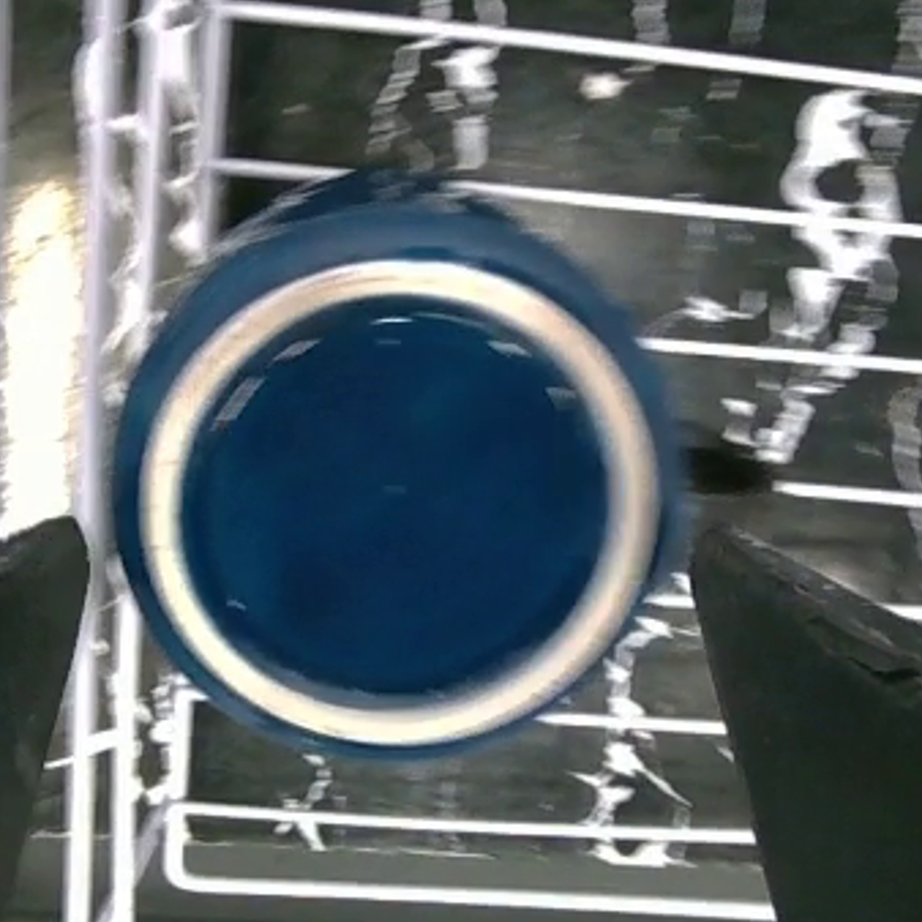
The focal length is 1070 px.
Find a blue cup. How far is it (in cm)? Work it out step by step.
Pixel: (396, 516)
Edges: (218, 704), (557, 252)
Size in the image = √((557 − 218)² + (704 − 252)²) = 565 px
Physical size ≈ 7.9 cm
Depth = focal length × physical size ÷ size in the image = 1070 × 7.9 ÷ 565 = 15.0 cm
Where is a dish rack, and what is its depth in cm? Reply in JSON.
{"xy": [167, 12], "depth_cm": 22.9}
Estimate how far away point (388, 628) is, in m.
0.151
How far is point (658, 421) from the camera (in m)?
0.145
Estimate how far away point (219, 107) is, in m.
0.234
